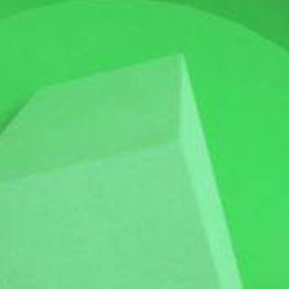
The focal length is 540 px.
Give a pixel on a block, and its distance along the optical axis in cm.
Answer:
(125, 280), 6.8 cm

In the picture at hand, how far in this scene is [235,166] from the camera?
108 millimetres

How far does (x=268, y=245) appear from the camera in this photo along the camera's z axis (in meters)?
0.115

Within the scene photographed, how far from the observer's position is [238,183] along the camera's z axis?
0.360ft

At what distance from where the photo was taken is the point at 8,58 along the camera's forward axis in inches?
4.08
